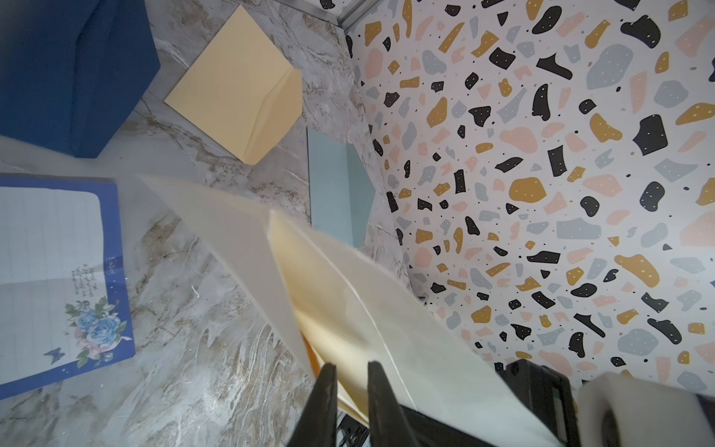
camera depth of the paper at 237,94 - 0.375 m
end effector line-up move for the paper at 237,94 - left 0.174 m, then up 0.092 m
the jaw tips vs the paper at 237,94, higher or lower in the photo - lower
